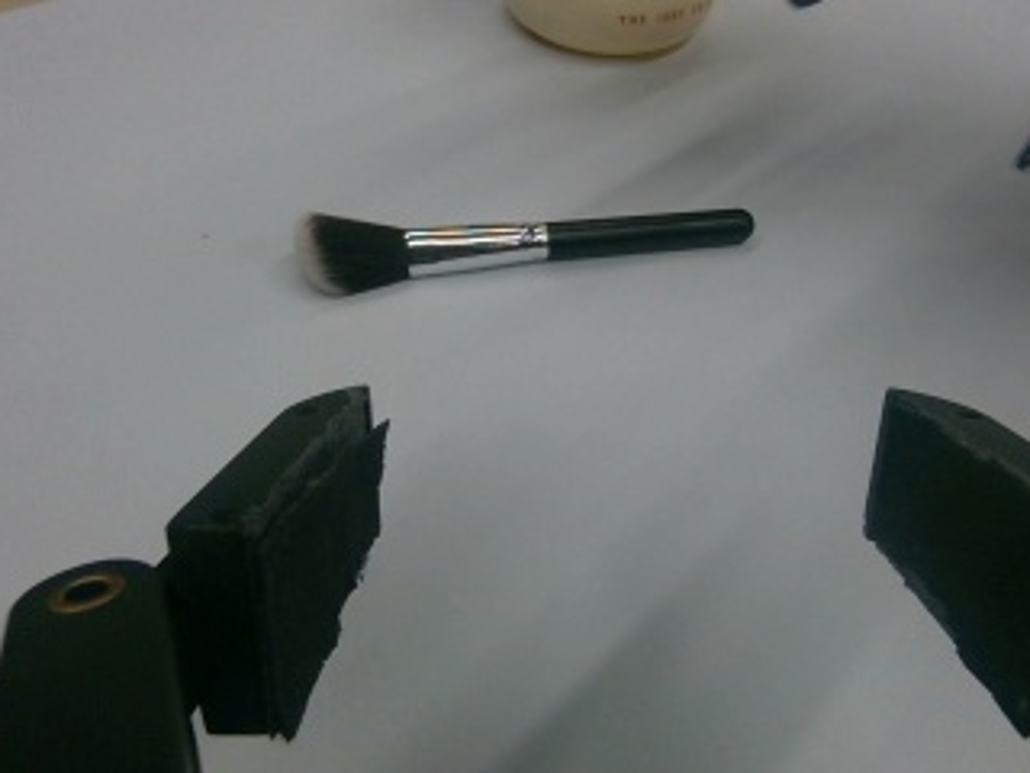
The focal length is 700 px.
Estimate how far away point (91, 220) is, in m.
0.236
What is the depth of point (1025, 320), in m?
0.235
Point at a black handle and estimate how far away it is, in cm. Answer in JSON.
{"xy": [635, 233], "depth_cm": 23.7}
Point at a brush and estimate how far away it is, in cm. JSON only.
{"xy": [362, 256], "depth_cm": 21.7}
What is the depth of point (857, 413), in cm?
20.7
